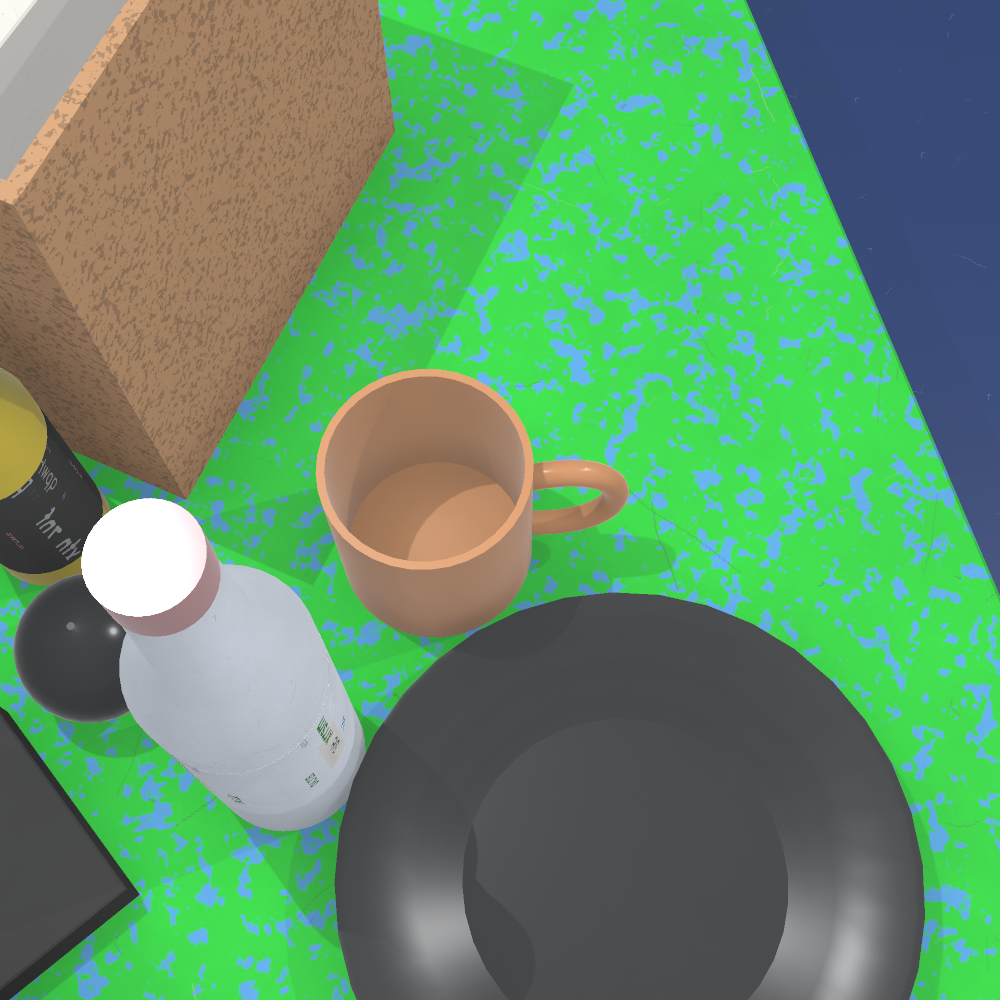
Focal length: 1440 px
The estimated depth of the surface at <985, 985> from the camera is 52.6cm.
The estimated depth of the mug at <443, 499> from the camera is 59.4cm.
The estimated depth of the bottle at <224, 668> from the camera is 39.1cm.
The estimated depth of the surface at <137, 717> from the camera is 42.2cm.
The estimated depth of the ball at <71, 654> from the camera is 51.9cm.
